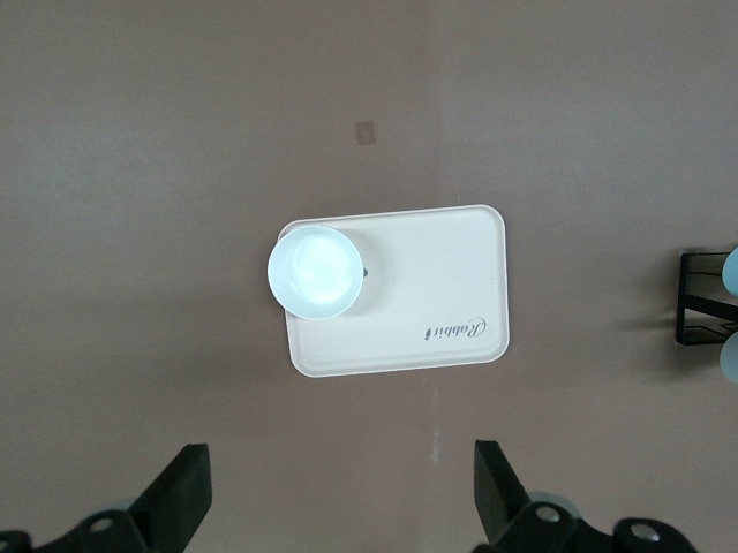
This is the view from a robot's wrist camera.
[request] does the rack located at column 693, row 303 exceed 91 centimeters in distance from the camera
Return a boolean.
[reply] False
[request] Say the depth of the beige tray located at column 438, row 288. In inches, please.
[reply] About 24.2 inches.
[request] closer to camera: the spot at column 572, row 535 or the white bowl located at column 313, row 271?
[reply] The spot at column 572, row 535.
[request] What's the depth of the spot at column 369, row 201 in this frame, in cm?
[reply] About 59.7 centimeters.
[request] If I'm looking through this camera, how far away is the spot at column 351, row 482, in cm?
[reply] About 65.9 centimeters.
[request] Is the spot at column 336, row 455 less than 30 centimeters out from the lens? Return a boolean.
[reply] False
